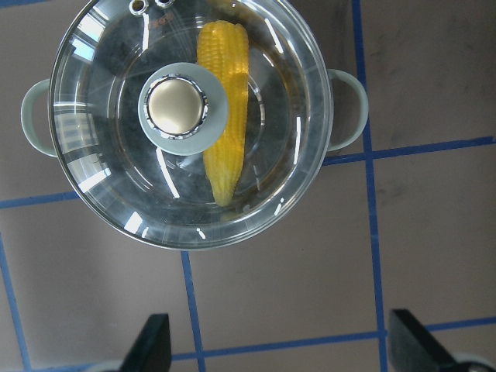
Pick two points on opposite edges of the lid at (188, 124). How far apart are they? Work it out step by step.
Physical size ~ 23.8 cm
Edges: (51, 124), (330, 124)
Size in pixels = 330 - 51 = 279 px
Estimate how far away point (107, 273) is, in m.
0.465
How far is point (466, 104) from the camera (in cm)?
43.2
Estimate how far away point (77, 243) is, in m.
0.460
